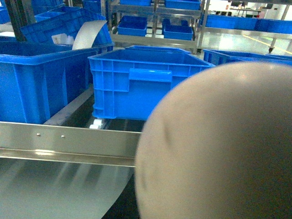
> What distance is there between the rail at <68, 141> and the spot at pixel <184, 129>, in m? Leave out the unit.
0.425
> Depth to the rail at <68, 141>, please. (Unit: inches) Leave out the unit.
17.2
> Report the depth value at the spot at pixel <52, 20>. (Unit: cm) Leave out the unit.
86.5
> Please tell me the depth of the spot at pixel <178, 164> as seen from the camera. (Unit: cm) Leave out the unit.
7.0
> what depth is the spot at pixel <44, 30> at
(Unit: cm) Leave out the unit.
88.6
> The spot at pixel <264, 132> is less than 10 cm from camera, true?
yes
